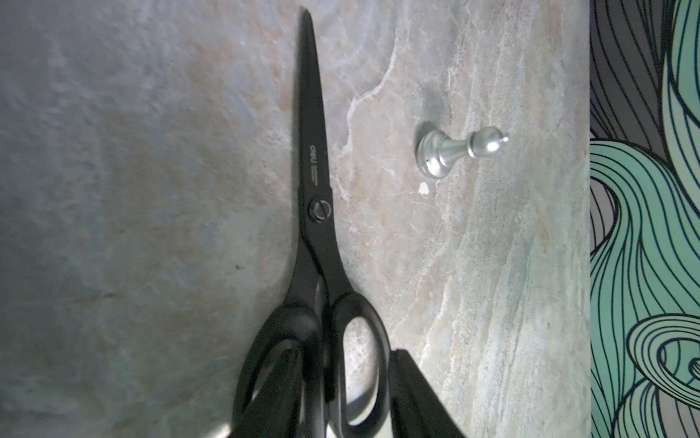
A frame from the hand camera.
Prompt: Does the silver chess pawn at <450, 151> lie on the left-hand or right-hand side of the gripper?
Response: Right

Prompt: up or down in the cam view to aim at the silver chess pawn at <450, 151>
Response: Up

Prompt: How much does the wrist need to advance for the fingertips to be even with the silver chess pawn at <450, 151>?
Response: Approx. 8.0 centimetres

